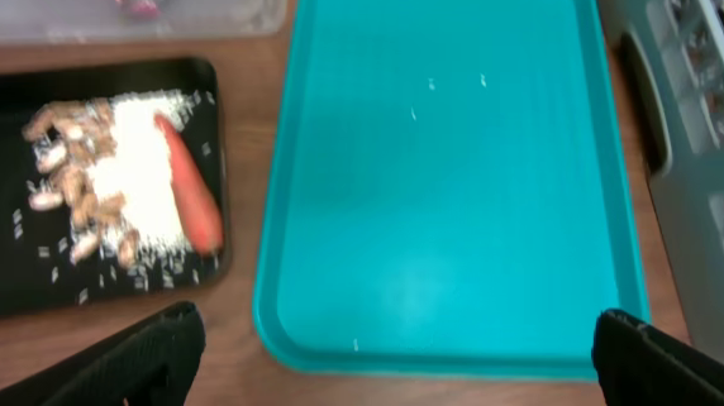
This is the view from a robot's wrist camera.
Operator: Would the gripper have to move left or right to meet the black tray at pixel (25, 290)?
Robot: Left, judging by the image.
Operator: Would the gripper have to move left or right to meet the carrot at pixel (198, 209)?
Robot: Left, judging by the image.
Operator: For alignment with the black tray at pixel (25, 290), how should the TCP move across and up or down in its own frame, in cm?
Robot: Move 26.9 centimetres left and 12.9 centimetres down.
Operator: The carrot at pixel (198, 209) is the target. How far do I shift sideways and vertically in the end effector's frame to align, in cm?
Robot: Move 14.8 centimetres left and 8.0 centimetres down.
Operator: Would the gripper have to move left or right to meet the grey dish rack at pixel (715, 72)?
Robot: Right, judging by the image.
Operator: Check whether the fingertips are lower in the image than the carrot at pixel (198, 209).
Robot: Yes.
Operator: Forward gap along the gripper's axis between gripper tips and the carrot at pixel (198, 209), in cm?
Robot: Looks like 19.0 centimetres.
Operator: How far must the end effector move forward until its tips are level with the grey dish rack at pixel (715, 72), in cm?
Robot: About 25.0 centimetres along the axis.
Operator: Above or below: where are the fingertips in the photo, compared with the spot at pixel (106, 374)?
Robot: In the photo, the fingertips are above the spot at pixel (106, 374).
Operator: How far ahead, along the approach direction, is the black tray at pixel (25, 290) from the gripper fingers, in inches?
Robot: Looks like 6.2 inches.
